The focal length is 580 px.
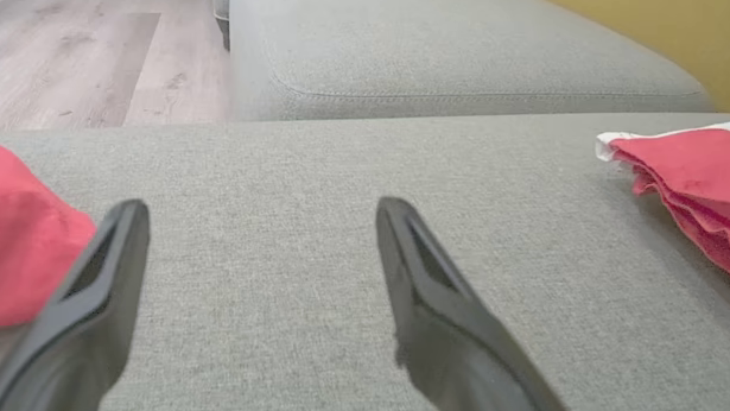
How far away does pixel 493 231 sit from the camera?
0.323m

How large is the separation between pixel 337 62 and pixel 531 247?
1.406 feet

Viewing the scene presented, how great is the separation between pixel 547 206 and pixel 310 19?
0.567 meters

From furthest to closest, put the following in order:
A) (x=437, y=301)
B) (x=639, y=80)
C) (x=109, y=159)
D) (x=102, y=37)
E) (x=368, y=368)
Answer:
(x=102, y=37) → (x=639, y=80) → (x=109, y=159) → (x=368, y=368) → (x=437, y=301)

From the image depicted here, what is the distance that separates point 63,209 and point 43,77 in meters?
1.511

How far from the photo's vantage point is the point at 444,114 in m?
0.679

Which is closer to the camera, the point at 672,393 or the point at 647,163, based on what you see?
the point at 672,393

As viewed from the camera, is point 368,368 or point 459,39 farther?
point 459,39

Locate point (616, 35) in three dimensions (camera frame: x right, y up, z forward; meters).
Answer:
(0.366, 0.253, 0.912)

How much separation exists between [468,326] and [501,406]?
0.44 inches

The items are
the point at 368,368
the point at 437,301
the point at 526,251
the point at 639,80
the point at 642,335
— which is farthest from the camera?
the point at 639,80

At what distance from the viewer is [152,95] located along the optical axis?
1.435 metres

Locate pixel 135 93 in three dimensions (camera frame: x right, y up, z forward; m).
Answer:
(-0.599, 0.295, 1.441)

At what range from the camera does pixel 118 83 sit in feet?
4.896

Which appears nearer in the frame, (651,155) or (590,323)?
(590,323)

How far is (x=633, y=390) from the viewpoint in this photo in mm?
245

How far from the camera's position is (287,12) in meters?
0.874

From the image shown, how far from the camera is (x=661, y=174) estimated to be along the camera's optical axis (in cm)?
32.6

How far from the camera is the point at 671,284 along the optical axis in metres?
0.302

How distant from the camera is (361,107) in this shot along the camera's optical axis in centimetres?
64.8

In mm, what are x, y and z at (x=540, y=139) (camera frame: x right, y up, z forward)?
(126, 49, 452)

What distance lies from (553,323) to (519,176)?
13.5cm

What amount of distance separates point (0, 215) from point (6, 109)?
132.9cm
